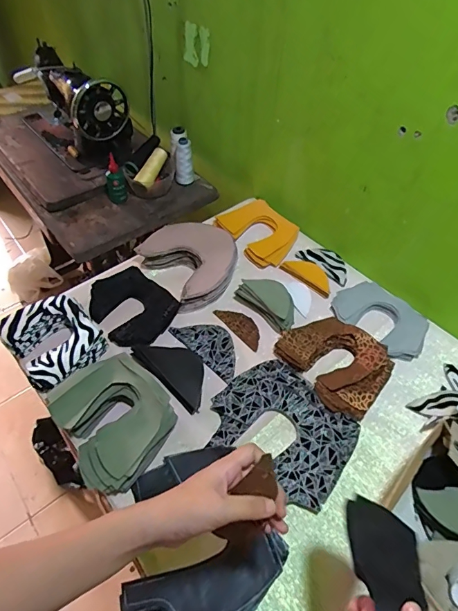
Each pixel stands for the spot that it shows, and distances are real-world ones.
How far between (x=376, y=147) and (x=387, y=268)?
0.223 meters

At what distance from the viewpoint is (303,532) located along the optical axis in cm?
54.6

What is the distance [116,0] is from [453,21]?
33.77 inches

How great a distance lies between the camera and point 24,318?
26.49 inches

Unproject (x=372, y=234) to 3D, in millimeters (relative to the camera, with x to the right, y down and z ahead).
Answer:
(262, -133, 767)

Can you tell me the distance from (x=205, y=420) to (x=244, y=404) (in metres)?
0.064

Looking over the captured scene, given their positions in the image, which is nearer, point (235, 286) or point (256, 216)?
point (235, 286)

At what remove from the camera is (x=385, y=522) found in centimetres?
37.7

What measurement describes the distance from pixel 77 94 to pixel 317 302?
666mm

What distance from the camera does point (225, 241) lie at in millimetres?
810

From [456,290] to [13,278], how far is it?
1.528m

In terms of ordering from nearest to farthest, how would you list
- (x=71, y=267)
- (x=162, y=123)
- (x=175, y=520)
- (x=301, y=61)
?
(x=175, y=520), (x=301, y=61), (x=162, y=123), (x=71, y=267)

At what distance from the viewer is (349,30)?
602mm

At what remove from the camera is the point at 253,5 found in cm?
71.1

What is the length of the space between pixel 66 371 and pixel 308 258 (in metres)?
0.502

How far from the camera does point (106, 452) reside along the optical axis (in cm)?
54.9

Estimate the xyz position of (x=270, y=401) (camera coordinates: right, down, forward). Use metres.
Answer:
(0.062, 0.143, 0.639)

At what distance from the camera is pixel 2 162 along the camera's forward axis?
1.059 m

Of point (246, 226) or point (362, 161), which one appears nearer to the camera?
point (362, 161)

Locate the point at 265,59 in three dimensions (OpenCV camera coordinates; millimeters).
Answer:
(67, -457, 743)

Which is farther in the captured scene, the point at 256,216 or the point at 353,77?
the point at 256,216

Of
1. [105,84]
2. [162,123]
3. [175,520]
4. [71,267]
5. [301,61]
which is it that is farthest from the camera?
[71,267]

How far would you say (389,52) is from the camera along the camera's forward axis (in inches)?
22.83
